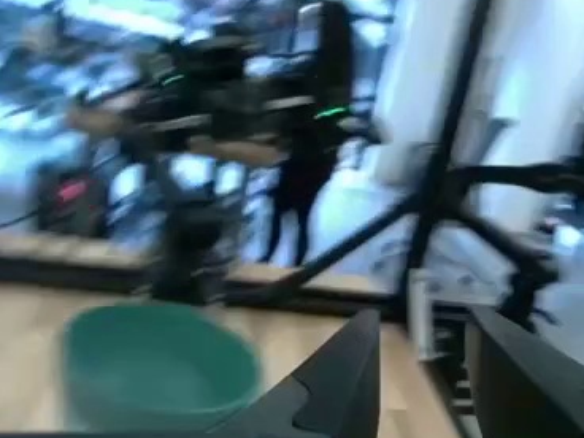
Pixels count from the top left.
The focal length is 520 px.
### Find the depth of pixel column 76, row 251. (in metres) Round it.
~0.93m

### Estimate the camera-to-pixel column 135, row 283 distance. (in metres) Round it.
~0.85m

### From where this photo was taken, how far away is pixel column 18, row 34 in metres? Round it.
~4.67m

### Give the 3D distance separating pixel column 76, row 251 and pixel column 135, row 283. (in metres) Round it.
~0.15m

